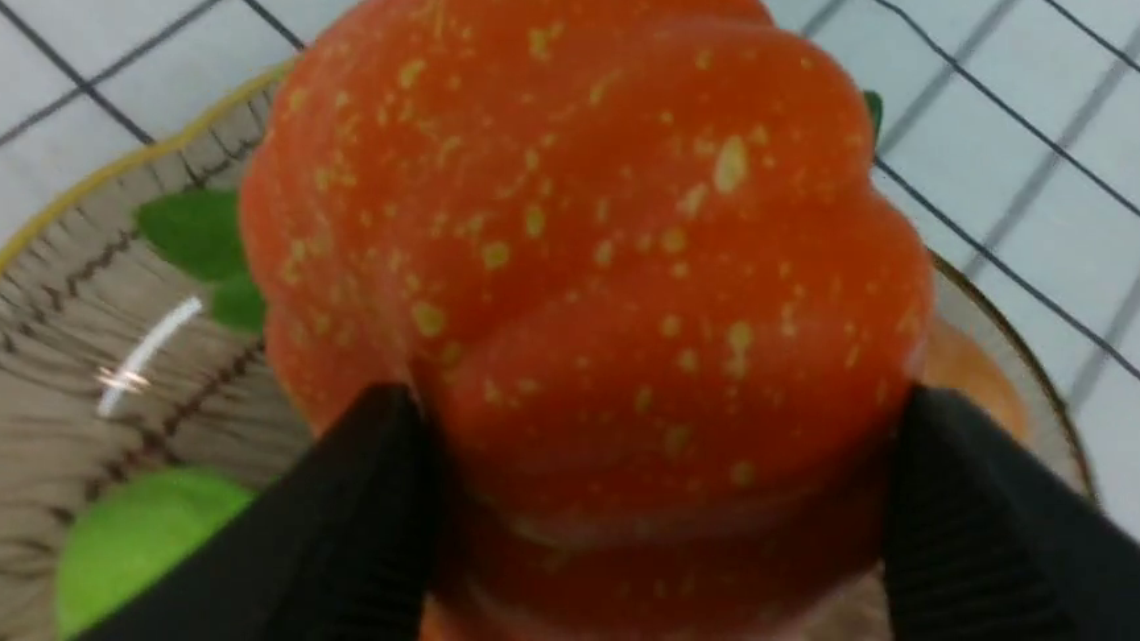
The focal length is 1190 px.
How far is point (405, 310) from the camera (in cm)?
9.8
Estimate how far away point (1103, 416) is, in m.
0.326
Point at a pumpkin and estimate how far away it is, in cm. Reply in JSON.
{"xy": [575, 234], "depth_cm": 9.4}
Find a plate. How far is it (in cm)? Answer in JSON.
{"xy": [89, 385], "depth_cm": 23.9}
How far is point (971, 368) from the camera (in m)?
0.258
